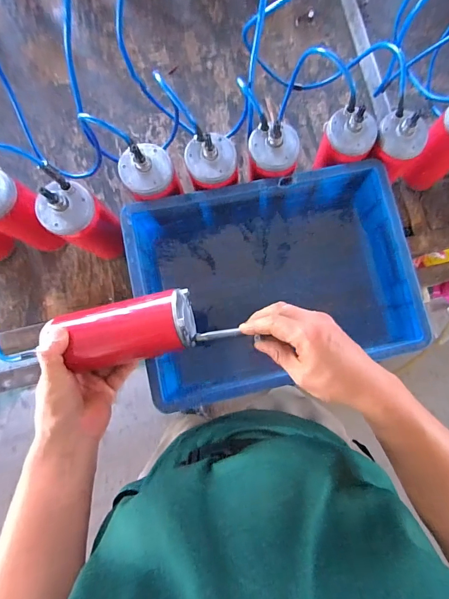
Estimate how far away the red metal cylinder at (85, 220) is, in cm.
53.4
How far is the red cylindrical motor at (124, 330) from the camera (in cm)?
43.2
